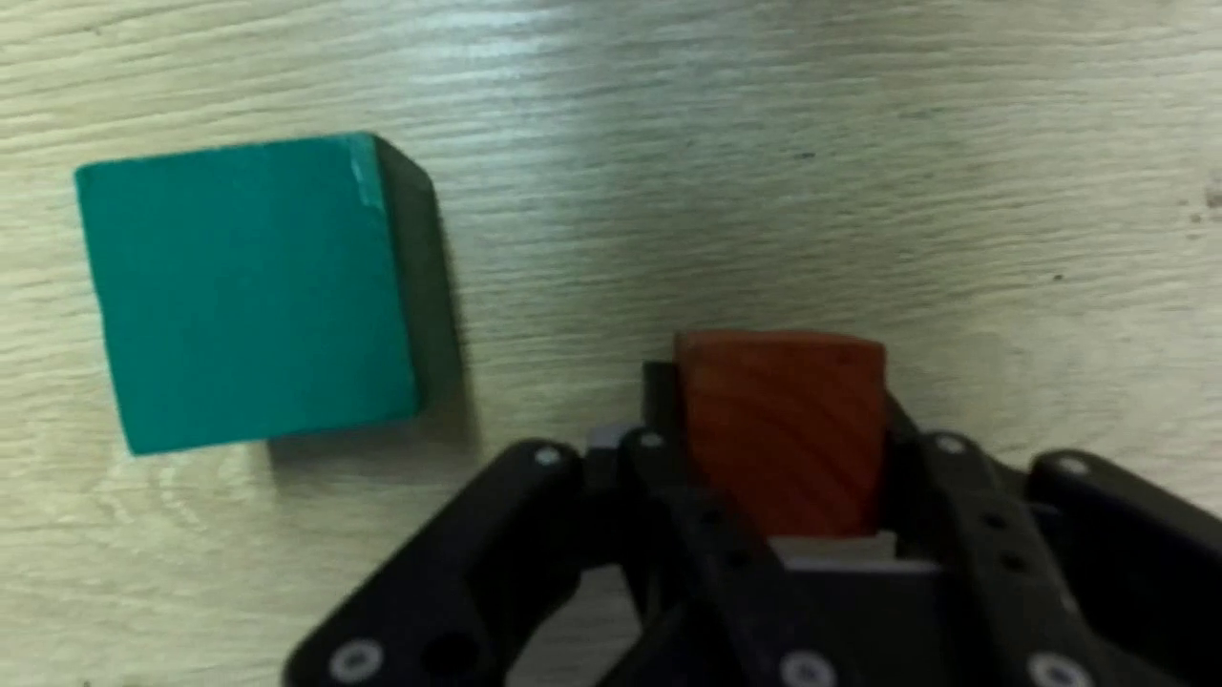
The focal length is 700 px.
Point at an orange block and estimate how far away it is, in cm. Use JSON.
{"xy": [782, 429], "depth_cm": 13.6}
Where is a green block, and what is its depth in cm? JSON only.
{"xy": [247, 295], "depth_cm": 11.8}
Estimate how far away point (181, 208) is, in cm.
11.6
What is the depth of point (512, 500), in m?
0.106
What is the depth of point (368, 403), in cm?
12.2
